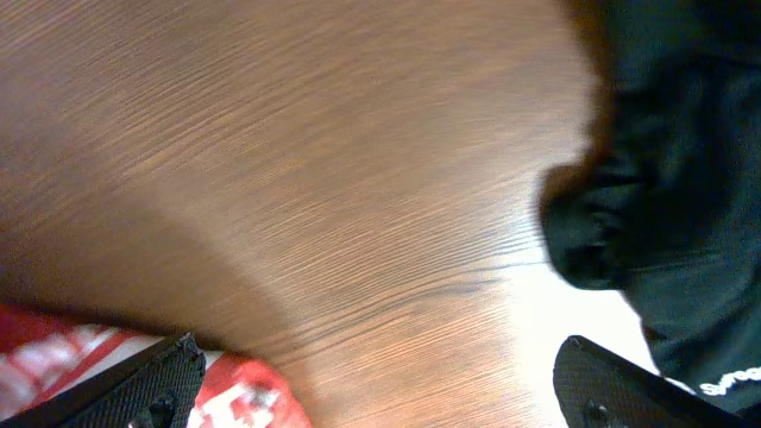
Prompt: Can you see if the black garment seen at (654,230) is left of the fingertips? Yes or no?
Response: No.

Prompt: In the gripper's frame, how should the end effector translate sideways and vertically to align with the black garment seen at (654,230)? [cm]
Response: Right 16.7 cm, down 3.4 cm.

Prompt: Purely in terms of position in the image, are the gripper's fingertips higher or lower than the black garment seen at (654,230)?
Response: Lower.

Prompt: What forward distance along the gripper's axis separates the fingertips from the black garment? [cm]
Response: Approximately 13.6 cm.

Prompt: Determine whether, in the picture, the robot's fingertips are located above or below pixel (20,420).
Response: Above.

